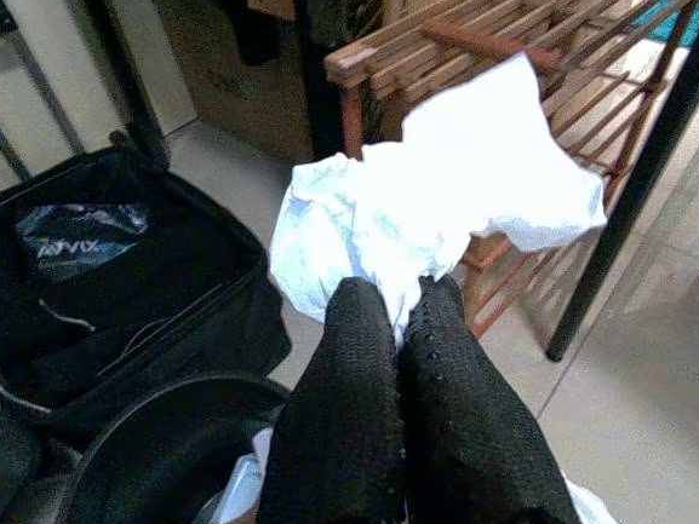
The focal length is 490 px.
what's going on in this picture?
a dark gripper is pinching a crumpled white sheet above a round black container, with an open black bag and a slatted wooden rack on the tiled floor nearby.
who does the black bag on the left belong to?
i can't tell who owns the bag from this photo.
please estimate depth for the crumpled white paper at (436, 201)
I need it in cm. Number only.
10.5
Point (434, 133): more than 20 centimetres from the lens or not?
nope
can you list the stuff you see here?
black gripper, crumpled white sheet, open black bag, round black container, wooden rack, dark pole, tiled floor
